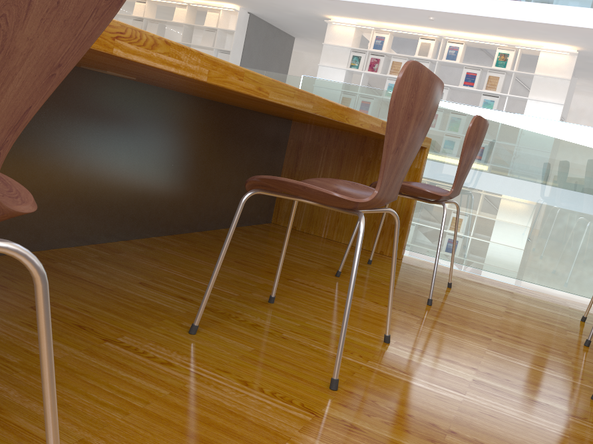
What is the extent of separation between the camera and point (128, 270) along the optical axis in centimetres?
177

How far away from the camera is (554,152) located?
2743 mm

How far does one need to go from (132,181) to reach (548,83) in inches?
292

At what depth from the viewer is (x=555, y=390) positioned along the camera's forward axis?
59.4 inches

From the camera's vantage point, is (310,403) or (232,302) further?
(232,302)

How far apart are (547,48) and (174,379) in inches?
319

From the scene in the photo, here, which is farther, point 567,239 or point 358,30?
point 358,30

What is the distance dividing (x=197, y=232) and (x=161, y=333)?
1203 mm

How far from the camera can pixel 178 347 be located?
1279 mm

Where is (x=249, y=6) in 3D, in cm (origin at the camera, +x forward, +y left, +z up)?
(975, 77, 356)

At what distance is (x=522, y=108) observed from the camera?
10244 mm

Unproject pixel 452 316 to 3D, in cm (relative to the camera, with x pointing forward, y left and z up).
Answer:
(204, -54, -32)

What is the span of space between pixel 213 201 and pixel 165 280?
886 mm

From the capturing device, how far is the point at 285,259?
2.36m

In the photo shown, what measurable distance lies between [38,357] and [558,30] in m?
7.49

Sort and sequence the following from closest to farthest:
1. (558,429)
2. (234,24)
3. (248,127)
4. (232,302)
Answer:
(558,429) → (232,302) → (248,127) → (234,24)

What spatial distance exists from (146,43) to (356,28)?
346 inches

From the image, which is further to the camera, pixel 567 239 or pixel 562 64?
pixel 562 64

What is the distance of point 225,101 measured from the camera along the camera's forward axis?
6.85ft

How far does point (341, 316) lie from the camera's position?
5.75 ft

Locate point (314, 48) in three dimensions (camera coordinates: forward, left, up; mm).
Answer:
(12831, -390, 3782)

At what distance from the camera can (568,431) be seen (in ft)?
4.17

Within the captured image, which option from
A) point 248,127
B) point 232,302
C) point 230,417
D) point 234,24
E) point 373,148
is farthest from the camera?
point 234,24
